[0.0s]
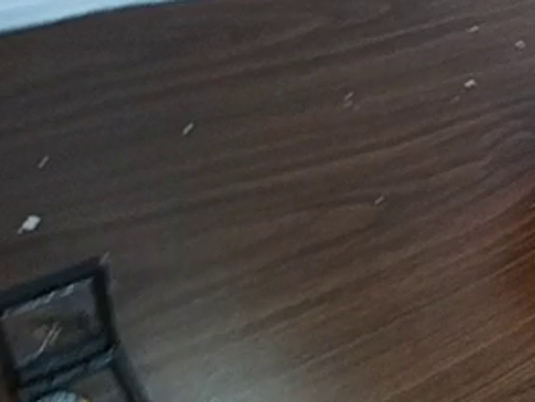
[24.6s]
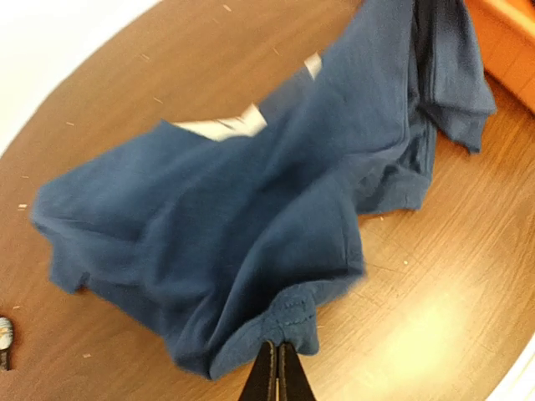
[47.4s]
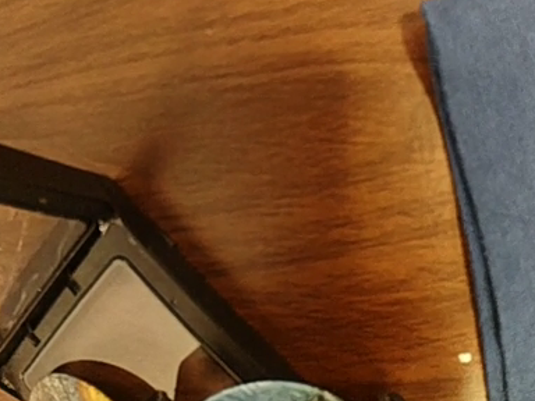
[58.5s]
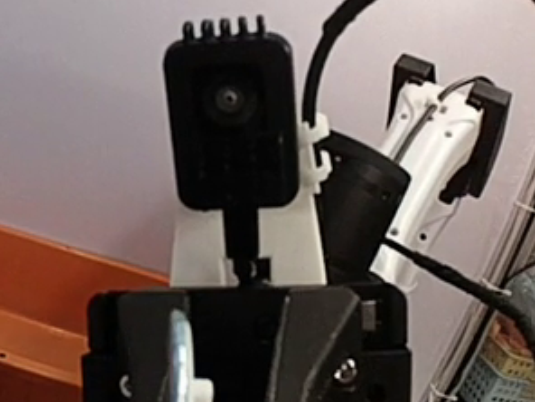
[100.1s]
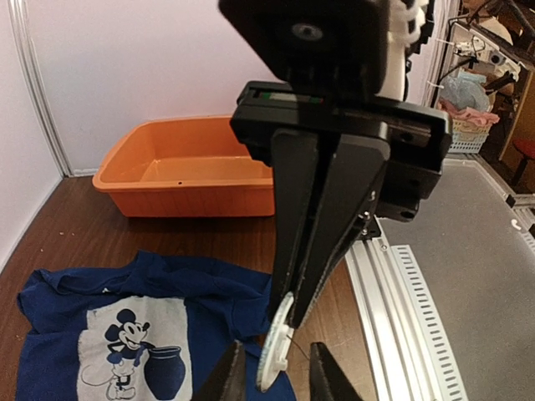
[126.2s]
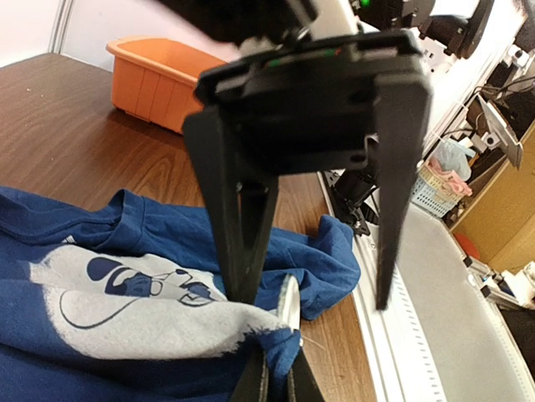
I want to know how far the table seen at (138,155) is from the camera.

342 mm

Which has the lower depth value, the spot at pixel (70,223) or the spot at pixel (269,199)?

the spot at pixel (269,199)

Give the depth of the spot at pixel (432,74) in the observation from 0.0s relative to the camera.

570 mm

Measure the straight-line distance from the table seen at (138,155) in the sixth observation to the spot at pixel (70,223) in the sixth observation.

167 mm

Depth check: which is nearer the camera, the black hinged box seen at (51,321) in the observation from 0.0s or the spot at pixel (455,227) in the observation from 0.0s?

the black hinged box seen at (51,321) in the observation from 0.0s

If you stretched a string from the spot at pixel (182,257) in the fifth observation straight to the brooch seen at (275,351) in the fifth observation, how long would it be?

378 mm

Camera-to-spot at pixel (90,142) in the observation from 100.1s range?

653 mm

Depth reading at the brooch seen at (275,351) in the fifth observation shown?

92 mm

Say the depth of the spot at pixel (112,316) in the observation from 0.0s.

353 mm

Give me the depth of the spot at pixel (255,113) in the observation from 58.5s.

170 mm

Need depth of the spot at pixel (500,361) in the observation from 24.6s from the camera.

170 mm

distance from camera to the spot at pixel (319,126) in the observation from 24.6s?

199 mm

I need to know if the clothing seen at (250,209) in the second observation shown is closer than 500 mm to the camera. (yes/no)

yes

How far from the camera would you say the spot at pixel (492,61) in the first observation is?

604 mm

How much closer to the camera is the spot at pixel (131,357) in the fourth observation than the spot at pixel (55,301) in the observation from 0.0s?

188 mm

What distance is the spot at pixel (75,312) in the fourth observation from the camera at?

721 mm

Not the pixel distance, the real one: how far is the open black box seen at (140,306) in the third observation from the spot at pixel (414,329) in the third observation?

59 mm

